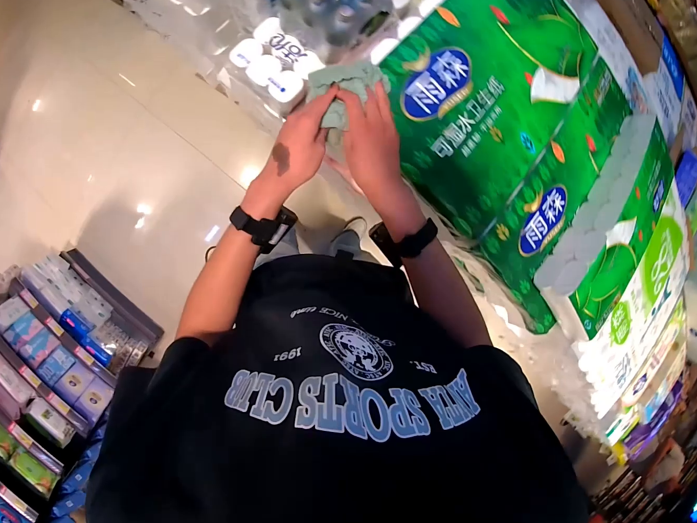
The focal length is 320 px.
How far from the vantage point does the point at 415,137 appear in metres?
0.45

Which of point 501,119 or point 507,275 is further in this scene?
point 507,275

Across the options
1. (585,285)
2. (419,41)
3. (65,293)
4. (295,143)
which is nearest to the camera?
(295,143)

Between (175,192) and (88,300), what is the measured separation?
768 millimetres

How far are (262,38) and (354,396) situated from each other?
2.908 feet

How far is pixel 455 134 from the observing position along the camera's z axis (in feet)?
1.50

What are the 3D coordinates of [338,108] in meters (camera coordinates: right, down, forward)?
(-0.010, -0.198, 0.384)

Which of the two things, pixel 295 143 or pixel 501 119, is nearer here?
pixel 295 143

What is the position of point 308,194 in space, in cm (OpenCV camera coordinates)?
(-18.2, -31.1, 147.1)

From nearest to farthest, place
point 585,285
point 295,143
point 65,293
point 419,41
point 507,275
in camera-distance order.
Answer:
point 295,143 < point 419,41 < point 585,285 < point 507,275 < point 65,293

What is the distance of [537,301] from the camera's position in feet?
1.89

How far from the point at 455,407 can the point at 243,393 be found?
0.19 m

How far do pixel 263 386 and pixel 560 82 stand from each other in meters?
0.73

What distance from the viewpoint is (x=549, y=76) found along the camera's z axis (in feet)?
1.53

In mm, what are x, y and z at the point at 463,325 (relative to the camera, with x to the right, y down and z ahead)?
(151, 83, 395)

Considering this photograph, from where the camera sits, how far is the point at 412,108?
1.427 ft

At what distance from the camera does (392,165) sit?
0.42 metres

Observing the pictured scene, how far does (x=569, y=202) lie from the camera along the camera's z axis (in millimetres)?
538

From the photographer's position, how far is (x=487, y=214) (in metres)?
0.50

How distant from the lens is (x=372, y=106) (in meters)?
0.39

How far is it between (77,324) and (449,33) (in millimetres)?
1754

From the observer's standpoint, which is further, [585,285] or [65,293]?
[65,293]

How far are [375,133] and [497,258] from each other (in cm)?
31.5
